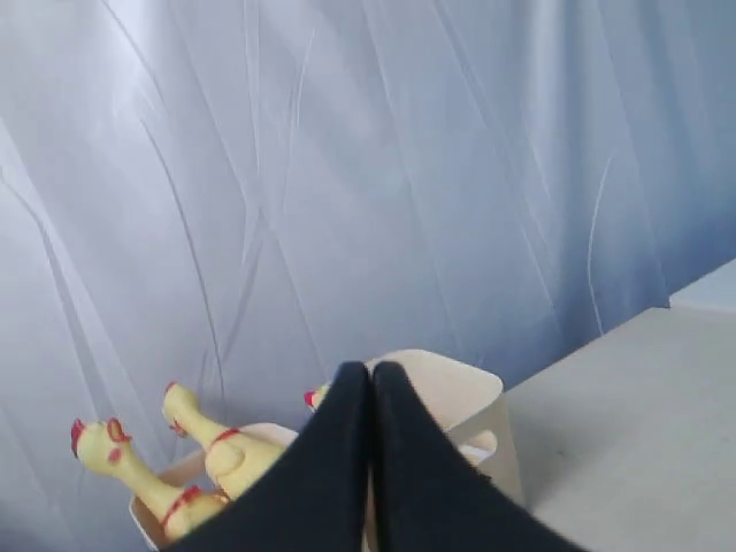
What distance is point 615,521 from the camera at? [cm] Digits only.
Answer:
58.7
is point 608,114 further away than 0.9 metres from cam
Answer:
Yes.
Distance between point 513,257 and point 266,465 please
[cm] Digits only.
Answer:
63.5
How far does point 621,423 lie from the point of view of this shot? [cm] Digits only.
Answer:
74.8
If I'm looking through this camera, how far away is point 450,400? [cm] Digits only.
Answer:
73.9
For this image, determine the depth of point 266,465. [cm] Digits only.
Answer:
60.1
